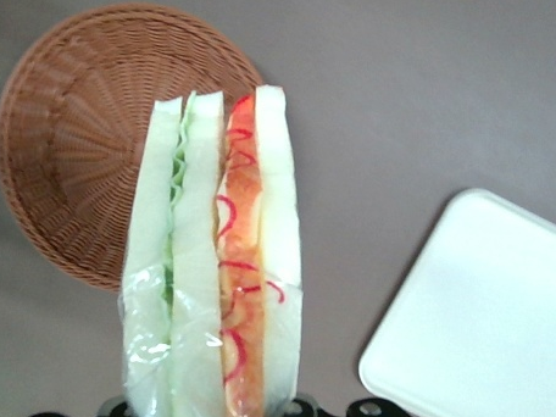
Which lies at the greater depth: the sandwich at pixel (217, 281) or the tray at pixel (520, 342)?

The tray is further.

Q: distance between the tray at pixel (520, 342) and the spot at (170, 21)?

Around 51.9 cm, point to point.

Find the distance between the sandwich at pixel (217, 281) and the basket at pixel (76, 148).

It comes to 44.3 cm.

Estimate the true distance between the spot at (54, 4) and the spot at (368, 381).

The distance is about 55.5 cm.

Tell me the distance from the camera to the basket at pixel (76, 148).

It's roughly 51.6 cm from the lens.

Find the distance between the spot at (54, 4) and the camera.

50.9 cm, roughly.

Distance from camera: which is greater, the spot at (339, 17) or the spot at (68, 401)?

the spot at (68, 401)

